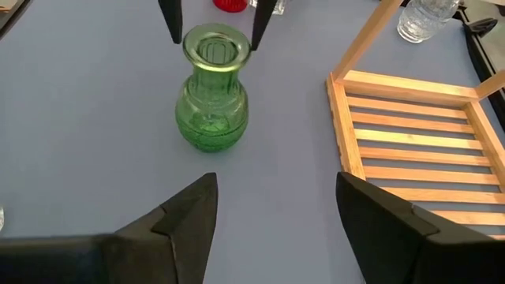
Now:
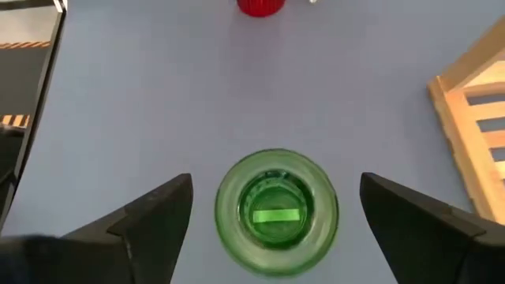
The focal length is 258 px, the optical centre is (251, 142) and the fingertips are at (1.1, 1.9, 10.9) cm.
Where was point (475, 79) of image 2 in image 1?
[349, 76]
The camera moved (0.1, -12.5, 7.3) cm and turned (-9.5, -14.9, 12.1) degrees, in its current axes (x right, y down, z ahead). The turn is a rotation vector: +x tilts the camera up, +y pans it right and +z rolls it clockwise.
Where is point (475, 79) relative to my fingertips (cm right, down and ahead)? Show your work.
Match in image 1: (349, 76)
Lens distortion: small
Without the rotation = (349, 76) rotated by (9.5, 14.9, -12.1) degrees = (421, -18)
Shift in y = -18 - 79 = -97 px
Pixels from centre = -18 - 142 = -160 px
Depth = (focal length × move down - pixels from centre × move ahead) / shift = (258 × (-12.5) - (-160) × 7.3) / (-97) = (-3225 - (-1168)) / (-97) = -2057 / (-97) = 21.2 cm
Right of the camera ≈ 18.7 cm
Down from the camera ≈ -5.3 cm
From the fingertips = (right, down, depth) - fingertips = (18.7, -5.3, 21.2) - (1.1, 1.9, 10.9) = (17.6, -7.2, 10.3) cm
Between the fingers? no
